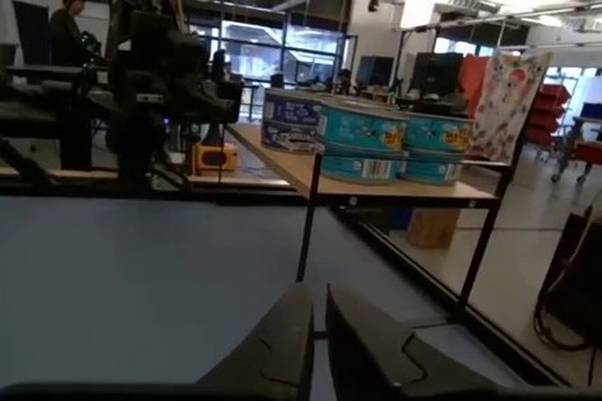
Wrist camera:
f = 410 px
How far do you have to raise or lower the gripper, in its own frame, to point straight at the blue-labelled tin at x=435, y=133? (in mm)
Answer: up by 3 millimeters
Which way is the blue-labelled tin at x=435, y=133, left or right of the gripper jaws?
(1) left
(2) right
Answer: (2) right
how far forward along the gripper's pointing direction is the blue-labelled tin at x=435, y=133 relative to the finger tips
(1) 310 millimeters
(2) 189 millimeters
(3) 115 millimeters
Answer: (1) 310 millimeters
